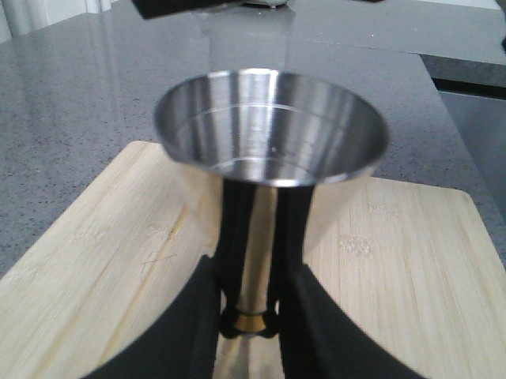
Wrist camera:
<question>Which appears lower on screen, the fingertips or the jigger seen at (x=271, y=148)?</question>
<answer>the fingertips</answer>
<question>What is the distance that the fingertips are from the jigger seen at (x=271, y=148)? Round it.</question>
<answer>approx. 4 centimeters</answer>
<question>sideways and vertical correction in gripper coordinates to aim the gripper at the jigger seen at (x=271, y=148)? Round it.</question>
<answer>1 centimeter to the right, 4 centimeters up</answer>
